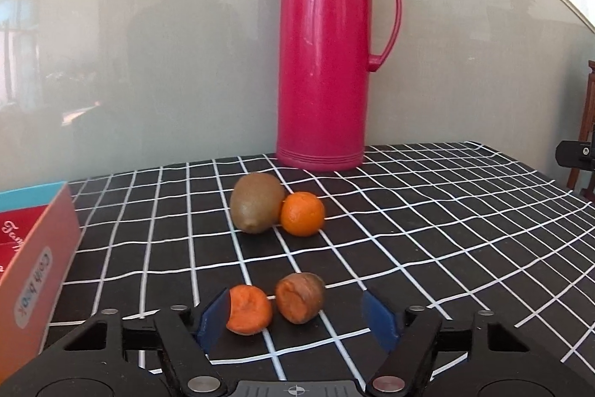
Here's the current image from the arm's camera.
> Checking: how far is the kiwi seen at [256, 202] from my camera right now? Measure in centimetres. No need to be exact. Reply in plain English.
From the viewpoint of this photo, the kiwi seen at [256, 202] is 26 centimetres away.
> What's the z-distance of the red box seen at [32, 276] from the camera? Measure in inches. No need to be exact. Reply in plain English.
The camera sees the red box seen at [32, 276] at a depth of 6 inches.
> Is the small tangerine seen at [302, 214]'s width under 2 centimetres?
no
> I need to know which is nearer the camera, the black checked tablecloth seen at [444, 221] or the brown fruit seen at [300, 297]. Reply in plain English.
Of the brown fruit seen at [300, 297] and the black checked tablecloth seen at [444, 221], the one nearer the lens is the brown fruit.
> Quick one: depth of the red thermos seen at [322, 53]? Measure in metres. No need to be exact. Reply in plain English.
The distance from the camera to the red thermos seen at [322, 53] is 0.36 metres.
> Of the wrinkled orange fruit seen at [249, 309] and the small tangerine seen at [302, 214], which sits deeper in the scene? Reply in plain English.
Of the pair the wrinkled orange fruit seen at [249, 309] and the small tangerine seen at [302, 214], the one farther out is the small tangerine.
